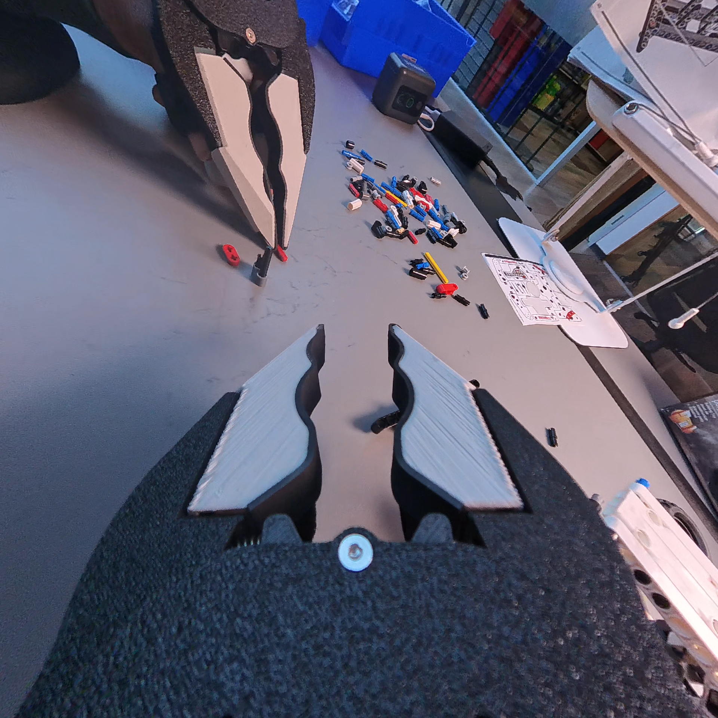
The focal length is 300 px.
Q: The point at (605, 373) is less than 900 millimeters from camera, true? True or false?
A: True
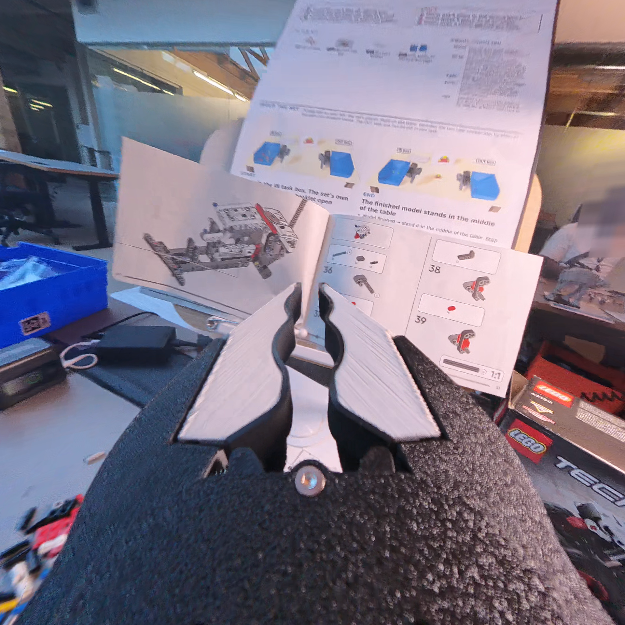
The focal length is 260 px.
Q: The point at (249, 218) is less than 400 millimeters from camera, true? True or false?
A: True
